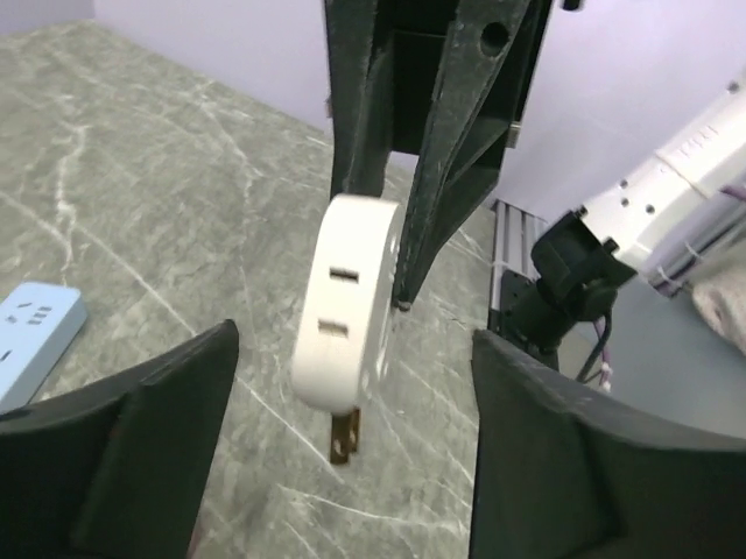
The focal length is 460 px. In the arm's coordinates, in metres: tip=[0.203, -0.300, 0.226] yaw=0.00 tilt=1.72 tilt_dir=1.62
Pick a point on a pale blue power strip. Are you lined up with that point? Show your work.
Pale blue power strip: pixel (42, 315)
Where the gripper would land if lowered straight down: (353, 336)
Error right in the image ≈ -0.174 m
Error up in the image ≈ 0.113 m
Image right, in the arm's axes = (cos(yaw), sin(yaw)) = (cos(0.00), sin(0.00)) = (1.000, 0.000)
Image up, in the arm's axes = (-sin(yaw), cos(yaw)) = (0.000, 1.000)
Move = error right × image right + error up × image up = -0.174 × (1.000, 0.000) + 0.113 × (0.000, 1.000) = (-0.174, 0.113) m
New position = tip + move = (0.203, -0.300) + (-0.174, 0.113) = (0.029, -0.187) m
Distance to move = √((-0.174)² + 0.113²) = 0.207 m
Lined up (within 0.02 m)? 0.207 ≥ 0.02, so no
